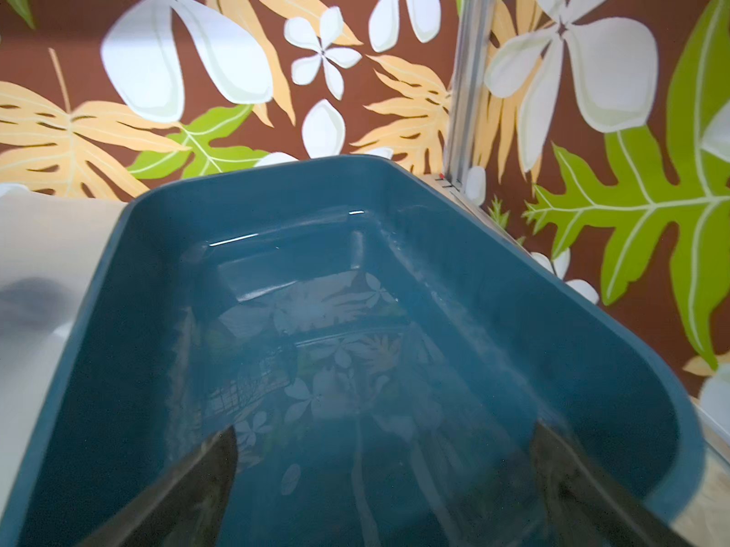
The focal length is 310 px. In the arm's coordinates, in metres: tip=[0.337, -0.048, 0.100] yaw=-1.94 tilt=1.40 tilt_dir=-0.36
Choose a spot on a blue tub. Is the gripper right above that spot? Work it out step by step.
Blue tub: at (305, 304)
Where the gripper would land: (382, 546)
Offset right in the picture ≈ -0.069 m
Offset up in the picture ≈ 0.152 m
Picture right, in the arm's axes = (cos(yaw), sin(yaw)) = (cos(-1.94), sin(-1.94)) = (-0.361, -0.933)
Picture up, in the arm's axes = (-sin(yaw), cos(yaw)) = (0.933, -0.361)
Move = offset right × picture right + offset up × picture up = -0.069 × (-0.361, -0.933) + 0.152 × (0.933, -0.361) = (0.167, 0.010) m
Goal = tip + move = (0.337, -0.048) + (0.167, 0.010) = (0.504, -0.038) m
Length of the move = √(0.167² + 0.010²) = 0.167 m
Lined up (within 0.02 m)? 0.167 ≥ 0.02, so no
